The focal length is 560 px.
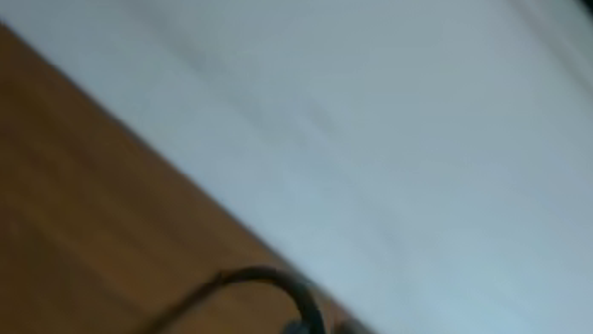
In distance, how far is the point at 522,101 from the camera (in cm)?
44.3

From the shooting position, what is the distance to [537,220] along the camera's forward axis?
508 mm

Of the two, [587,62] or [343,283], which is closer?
[587,62]

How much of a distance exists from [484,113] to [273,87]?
0.187m

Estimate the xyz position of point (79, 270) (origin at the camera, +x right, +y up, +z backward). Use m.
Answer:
(-0.180, -0.086, -0.476)

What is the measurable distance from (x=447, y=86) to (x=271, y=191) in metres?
0.218

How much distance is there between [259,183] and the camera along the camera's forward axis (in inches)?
22.79

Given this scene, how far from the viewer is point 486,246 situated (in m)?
0.544

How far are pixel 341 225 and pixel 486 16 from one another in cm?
26.5

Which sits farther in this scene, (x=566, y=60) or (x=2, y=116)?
(x=2, y=116)

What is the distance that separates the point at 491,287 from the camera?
1.891ft

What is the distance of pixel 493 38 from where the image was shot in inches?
16.48

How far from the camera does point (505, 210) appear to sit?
20.16 inches

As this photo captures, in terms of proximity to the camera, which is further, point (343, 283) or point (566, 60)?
point (343, 283)

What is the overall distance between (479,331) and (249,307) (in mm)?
266

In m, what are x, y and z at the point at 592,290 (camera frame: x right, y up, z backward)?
(0.299, -0.125, -0.540)

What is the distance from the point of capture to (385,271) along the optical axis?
60.7 centimetres

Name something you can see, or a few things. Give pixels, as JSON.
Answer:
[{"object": "loose cable", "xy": [256, 275]}]
